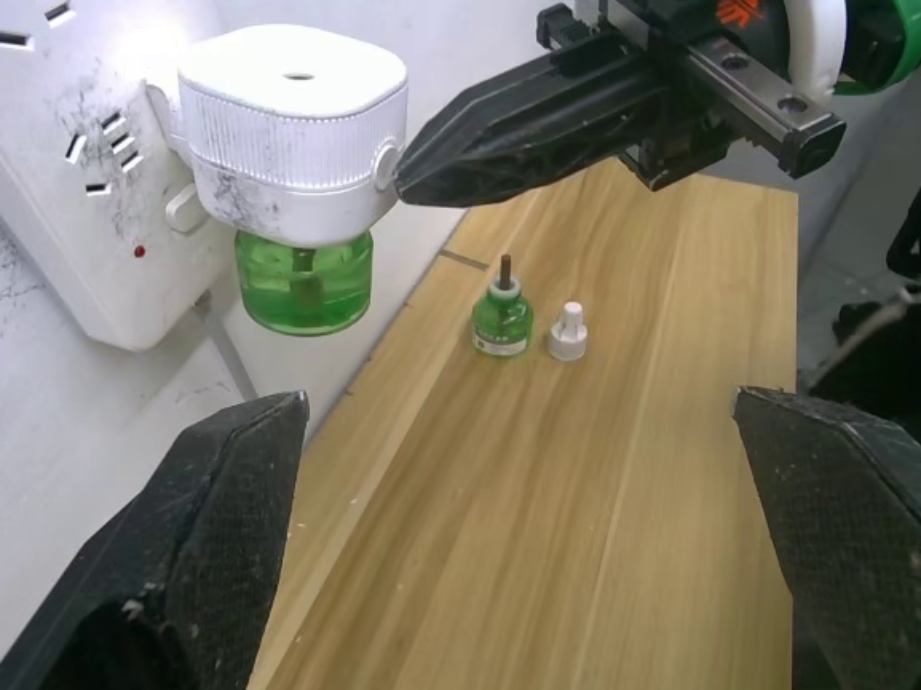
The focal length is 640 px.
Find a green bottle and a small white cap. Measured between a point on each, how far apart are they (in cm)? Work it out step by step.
Green bottle: at (502, 313), depth ≈ 43.6 cm
Small white cap: at (565, 341), depth ≈ 44.0 cm
Offset in the image plane ≈ 4.8 cm
Depth offset = 44.0 - 43.6 = 0.4 cm
Total distance = sqrt(offset in the image plane^2 + depth offset^2) = sqrt(4.8^2 + 0.4^2) = 4.8 cm
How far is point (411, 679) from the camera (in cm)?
31.5
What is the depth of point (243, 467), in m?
0.077
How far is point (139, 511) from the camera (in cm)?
6.6
